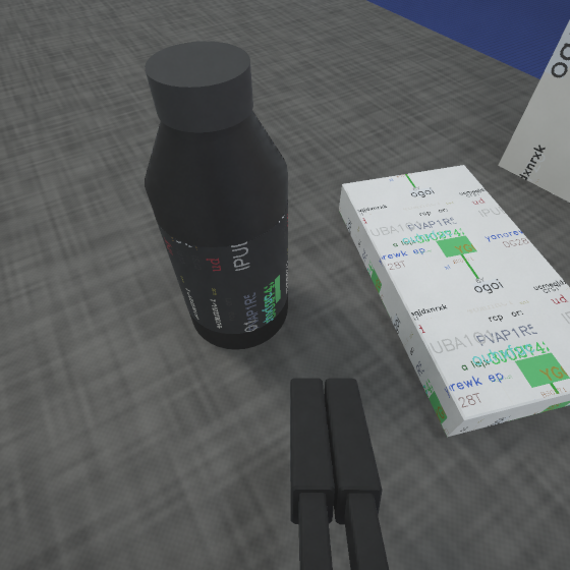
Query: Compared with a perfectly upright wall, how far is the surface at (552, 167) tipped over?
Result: approximately 0°
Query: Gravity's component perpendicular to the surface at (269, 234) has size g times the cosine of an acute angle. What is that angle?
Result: approximately 89°
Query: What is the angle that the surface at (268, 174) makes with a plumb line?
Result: approximately 27°
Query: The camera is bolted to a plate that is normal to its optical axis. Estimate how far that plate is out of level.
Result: approximately 38°
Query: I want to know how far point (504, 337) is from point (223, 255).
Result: approximately 13 cm
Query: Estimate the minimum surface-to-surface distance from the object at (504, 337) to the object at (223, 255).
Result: approximately 5 cm
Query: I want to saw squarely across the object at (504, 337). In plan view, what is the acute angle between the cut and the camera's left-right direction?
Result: approximately 13°
